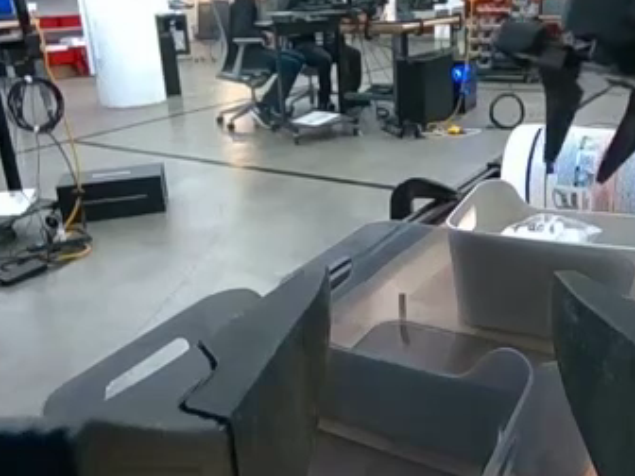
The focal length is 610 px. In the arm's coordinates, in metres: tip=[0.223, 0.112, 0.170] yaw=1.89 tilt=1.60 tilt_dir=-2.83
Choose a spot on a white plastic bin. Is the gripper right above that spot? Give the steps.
White plastic bin: at (496, 291)
Where the gripper would land: below the image
Error right in the image ≈ 0.050 m
Error up in the image ≈ 0.236 m
Image right, in the arm's axes = (cos(yaw), sin(yaw)) = (cos(1.89), sin(1.89)) = (-0.314, 0.949)
Image up, in the arm's axes = (-sin(yaw), cos(yaw)) = (-0.949, -0.314)
Move = error right * image right + error up * image up = 0.050 * (-0.314, 0.949) + 0.236 * (-0.949, -0.314) = (-0.240, -0.027) m
New position = tip + move = (0.223, 0.112) + (-0.240, -0.027) = (-0.017, 0.085) m
Distance to move = sqrt((-0.240)^2 + (-0.027)^2) = 0.242 m
Lined up (within 0.02 m)? 0.242 >= 0.02, so no
